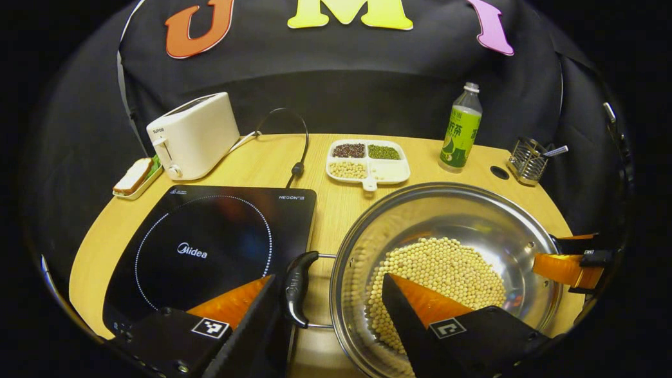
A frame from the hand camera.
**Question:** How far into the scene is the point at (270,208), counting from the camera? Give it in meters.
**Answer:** Somewhere near 0.248 meters.

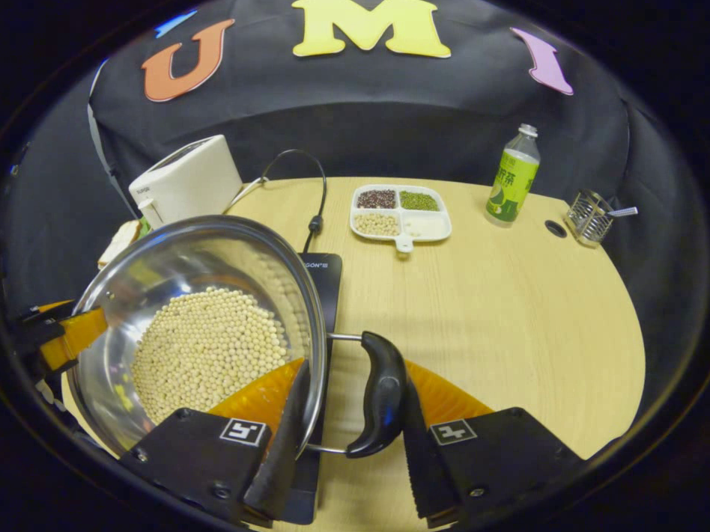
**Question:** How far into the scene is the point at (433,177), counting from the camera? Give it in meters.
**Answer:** Somewhere near 0.573 meters.

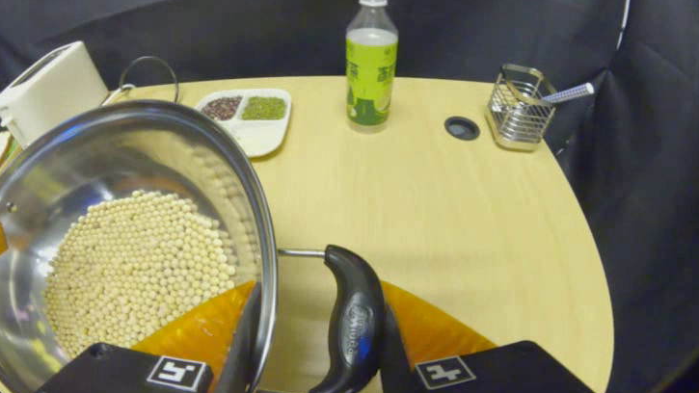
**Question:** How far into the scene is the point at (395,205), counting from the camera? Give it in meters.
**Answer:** Somewhere near 0.356 meters.

